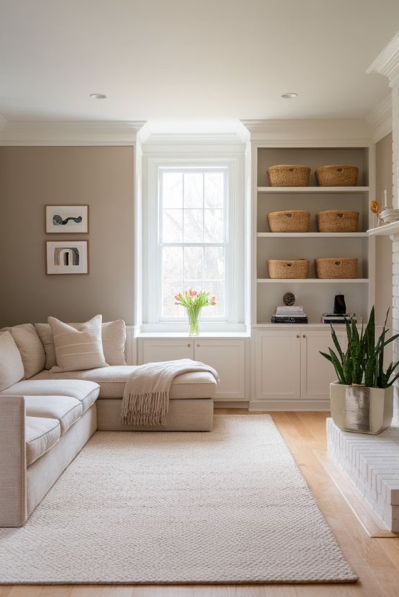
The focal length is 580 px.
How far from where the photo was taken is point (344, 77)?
4202 millimetres

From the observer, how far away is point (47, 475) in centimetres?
326

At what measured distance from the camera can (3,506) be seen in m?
2.85

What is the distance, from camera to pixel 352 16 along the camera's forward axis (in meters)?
3.23

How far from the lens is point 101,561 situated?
2483 mm

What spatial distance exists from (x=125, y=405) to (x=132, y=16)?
273cm

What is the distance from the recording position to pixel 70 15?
10.6ft

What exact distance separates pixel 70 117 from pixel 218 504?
3.69m

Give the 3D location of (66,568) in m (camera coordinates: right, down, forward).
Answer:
(-0.55, 1.12, 2.42)

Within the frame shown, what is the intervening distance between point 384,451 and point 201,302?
8.92 feet

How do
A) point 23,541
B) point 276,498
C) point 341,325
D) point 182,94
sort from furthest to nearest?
point 341,325 → point 182,94 → point 276,498 → point 23,541

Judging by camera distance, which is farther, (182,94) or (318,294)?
(318,294)

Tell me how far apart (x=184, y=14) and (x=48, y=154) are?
2.71m

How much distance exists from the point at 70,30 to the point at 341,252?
11.1 ft

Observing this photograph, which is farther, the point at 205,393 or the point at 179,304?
the point at 179,304

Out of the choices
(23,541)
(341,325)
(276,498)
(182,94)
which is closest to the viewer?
(23,541)

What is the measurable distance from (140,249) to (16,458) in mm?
3233

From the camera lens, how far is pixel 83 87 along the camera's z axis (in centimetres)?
444

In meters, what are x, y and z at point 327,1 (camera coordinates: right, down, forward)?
(0.67, -1.55, 3.06)

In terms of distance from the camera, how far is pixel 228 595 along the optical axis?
7.28 feet

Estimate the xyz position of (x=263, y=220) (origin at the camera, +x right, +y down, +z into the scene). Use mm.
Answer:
(631, -768, 5788)

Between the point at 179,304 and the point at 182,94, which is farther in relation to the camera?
the point at 179,304

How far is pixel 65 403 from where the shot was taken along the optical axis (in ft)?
12.1
